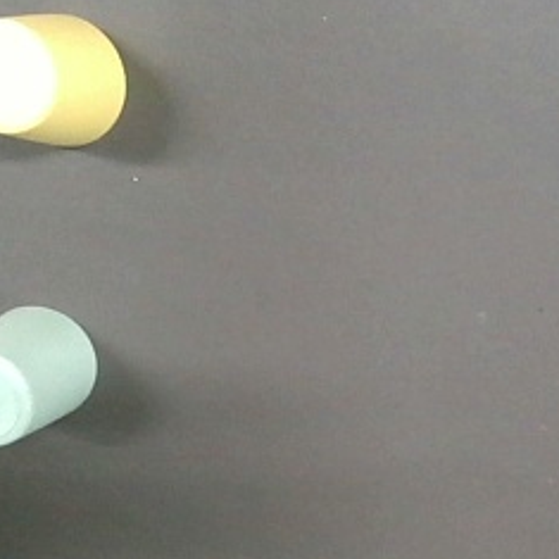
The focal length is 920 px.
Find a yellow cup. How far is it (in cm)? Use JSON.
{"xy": [32, 74], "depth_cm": 46.5}
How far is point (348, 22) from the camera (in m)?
0.54
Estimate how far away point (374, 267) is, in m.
0.58
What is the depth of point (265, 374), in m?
0.60
